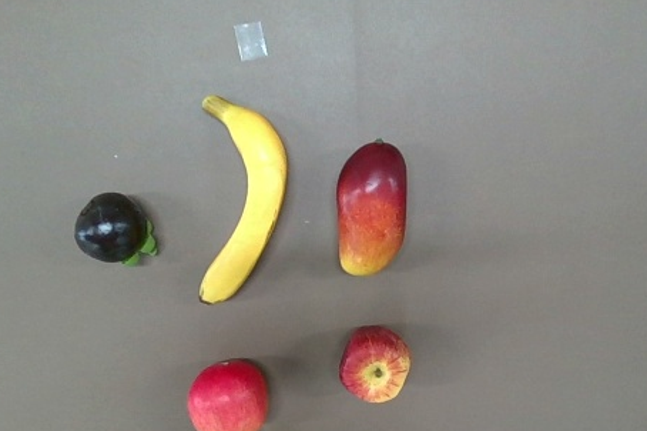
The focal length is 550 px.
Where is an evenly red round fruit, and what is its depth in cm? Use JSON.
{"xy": [227, 397], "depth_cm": 51.5}
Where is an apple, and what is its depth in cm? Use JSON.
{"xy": [376, 354], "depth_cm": 51.5}
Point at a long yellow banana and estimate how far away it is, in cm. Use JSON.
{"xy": [255, 137], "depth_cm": 48.6}
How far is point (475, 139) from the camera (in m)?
0.52
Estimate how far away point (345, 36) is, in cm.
49.0
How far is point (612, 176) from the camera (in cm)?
53.1
